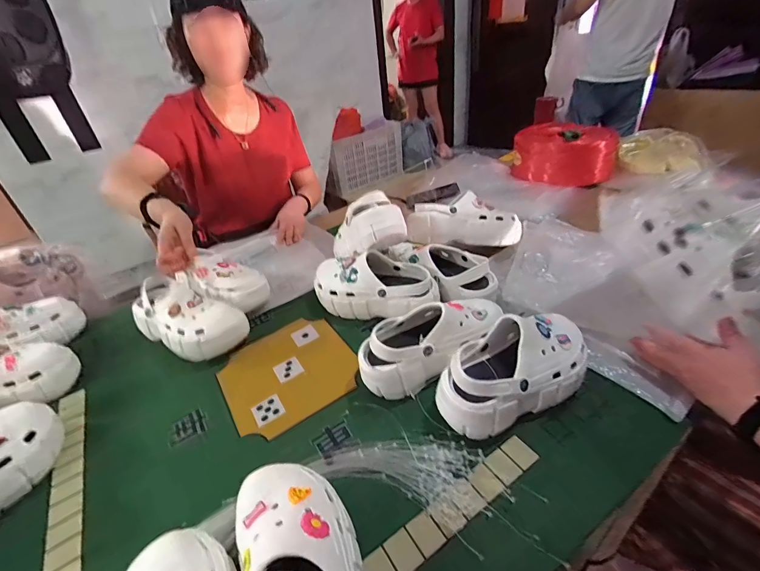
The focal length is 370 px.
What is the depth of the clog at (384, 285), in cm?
69.9
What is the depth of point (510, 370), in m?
0.465
